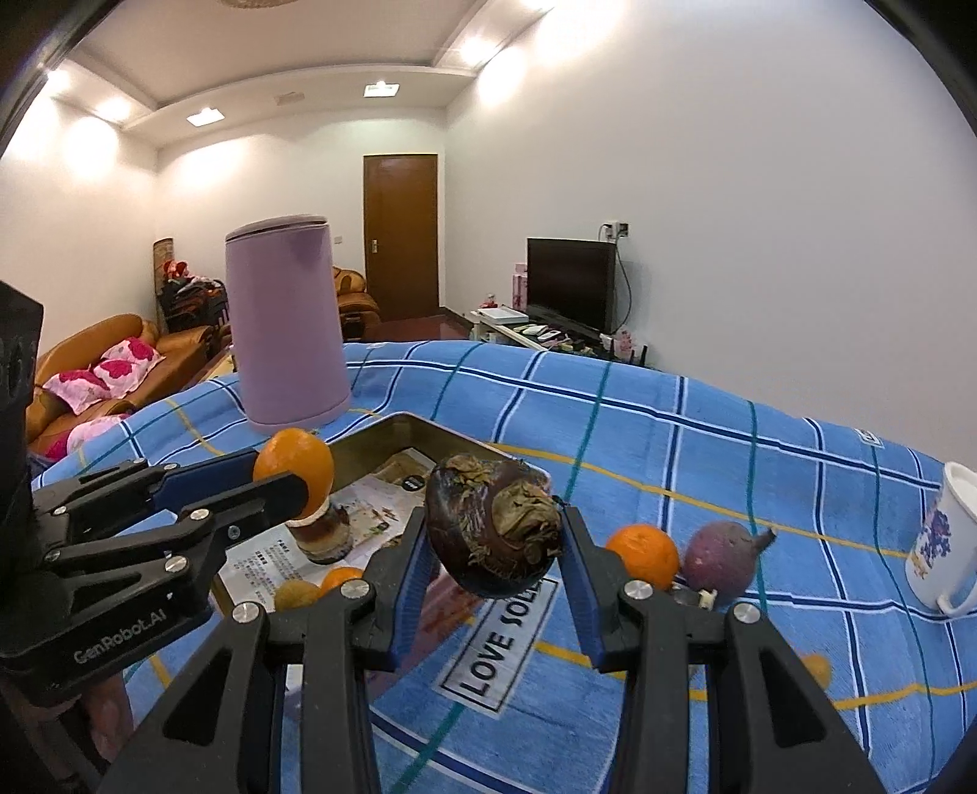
If someone who confuses left with right were asked to point at the object on the right here, which would they point at, the purple fruit @ <724, 556> or the dark wrinkled mangosteen?
The dark wrinkled mangosteen.
If a robot asked for the leftmost of the purple fruit @ <724, 556> and the dark wrinkled mangosteen picked the purple fruit @ <724, 556>, did it make a mistake?
Yes.
In a camera coordinate system whose z axis points into the scene, would the dark wrinkled mangosteen sit at a lower z than the purple fruit @ <724, 556>?
Yes.
